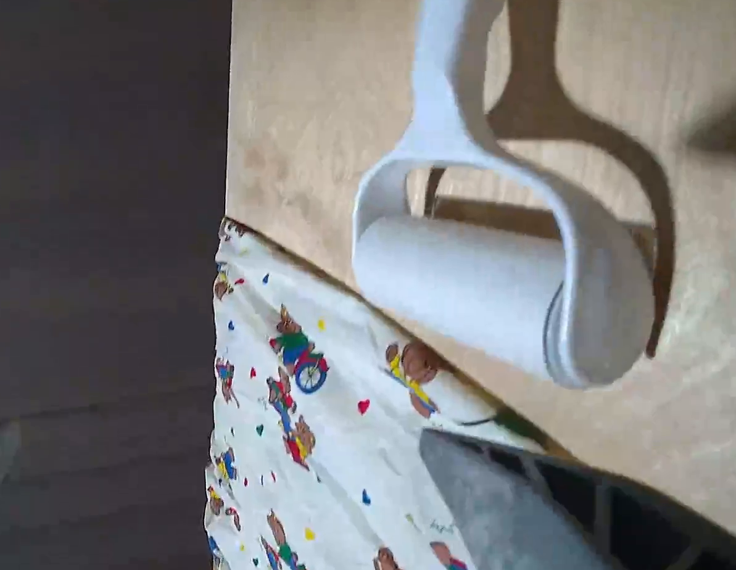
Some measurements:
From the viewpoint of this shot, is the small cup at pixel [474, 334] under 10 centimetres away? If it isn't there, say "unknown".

unknown

What's the distance between the surface at [145, 58] and the surface at [289, 290]? Roughly is fine. Don't use digits.

Seventy-seven centimetres

Can you tell how far the surface at [5, 41] is from the camera? Roughly is fine. Don't use digits.

Eighty-three centimetres

